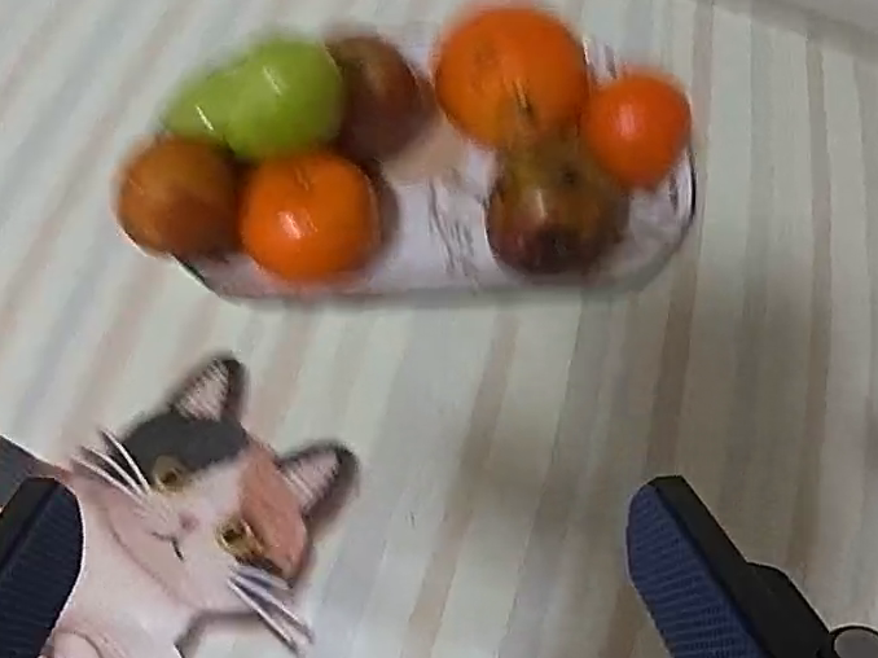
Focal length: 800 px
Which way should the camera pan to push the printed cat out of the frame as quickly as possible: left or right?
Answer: right
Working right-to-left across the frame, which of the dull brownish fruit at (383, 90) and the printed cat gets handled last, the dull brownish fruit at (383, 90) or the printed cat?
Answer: the printed cat
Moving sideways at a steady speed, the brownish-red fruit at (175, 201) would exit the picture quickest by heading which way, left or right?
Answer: left
